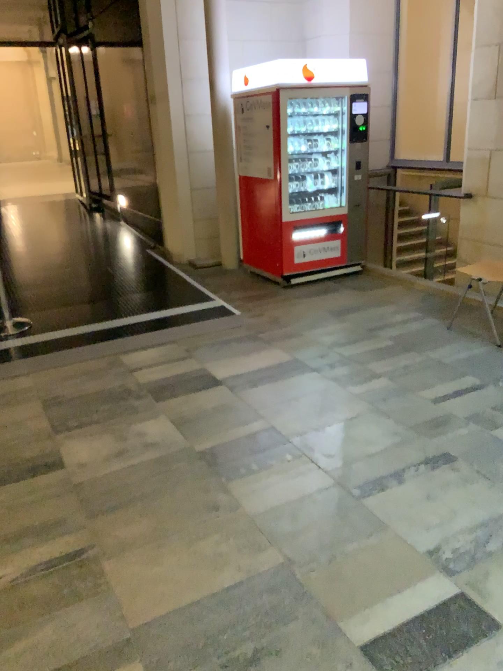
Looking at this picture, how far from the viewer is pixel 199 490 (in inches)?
99.8

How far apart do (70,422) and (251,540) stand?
146 cm

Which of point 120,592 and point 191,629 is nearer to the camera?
point 191,629

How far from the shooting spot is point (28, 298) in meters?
4.94

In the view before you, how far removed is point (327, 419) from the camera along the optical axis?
3070 millimetres

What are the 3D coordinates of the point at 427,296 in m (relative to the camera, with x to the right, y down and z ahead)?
(1.56, -0.28, 4.93)

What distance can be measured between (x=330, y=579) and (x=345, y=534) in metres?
0.24

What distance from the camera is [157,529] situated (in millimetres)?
2291

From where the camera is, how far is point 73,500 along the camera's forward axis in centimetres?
250

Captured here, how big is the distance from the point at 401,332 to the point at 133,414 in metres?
2.10

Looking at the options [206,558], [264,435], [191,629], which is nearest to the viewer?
[191,629]

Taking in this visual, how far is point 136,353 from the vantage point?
4.12 meters

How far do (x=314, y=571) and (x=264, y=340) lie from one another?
7.65 ft

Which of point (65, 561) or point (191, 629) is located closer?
point (191, 629)

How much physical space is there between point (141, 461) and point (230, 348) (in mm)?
1482

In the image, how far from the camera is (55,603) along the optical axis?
196cm

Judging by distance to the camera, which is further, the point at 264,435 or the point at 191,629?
the point at 264,435

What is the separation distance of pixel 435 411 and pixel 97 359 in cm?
236

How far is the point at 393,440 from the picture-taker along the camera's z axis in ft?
9.29

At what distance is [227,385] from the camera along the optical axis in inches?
140

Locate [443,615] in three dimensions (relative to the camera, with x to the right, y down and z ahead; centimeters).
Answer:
(63, 94, 183)

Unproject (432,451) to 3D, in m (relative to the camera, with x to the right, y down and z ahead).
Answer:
(0.89, 0.60, 2.73)

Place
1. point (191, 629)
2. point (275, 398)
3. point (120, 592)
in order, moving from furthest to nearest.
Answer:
point (275, 398)
point (120, 592)
point (191, 629)
